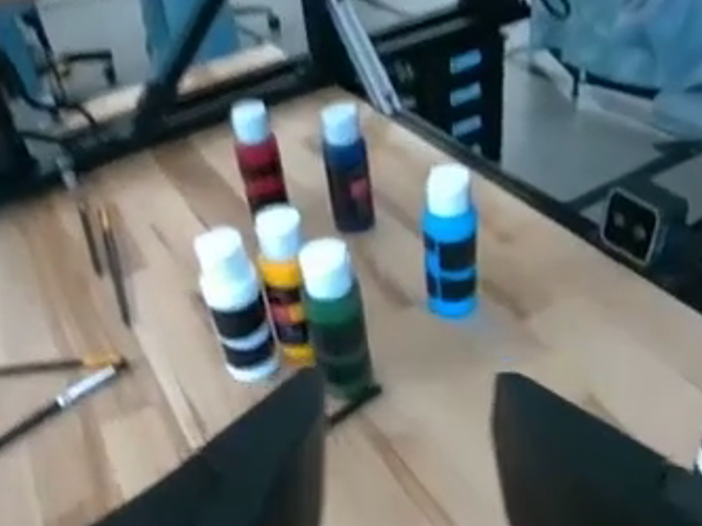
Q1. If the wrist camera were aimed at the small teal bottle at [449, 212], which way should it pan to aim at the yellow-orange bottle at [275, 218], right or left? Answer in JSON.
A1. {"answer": "left"}

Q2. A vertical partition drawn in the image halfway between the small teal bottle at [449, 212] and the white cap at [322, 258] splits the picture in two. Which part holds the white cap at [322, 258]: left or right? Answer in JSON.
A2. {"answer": "left"}

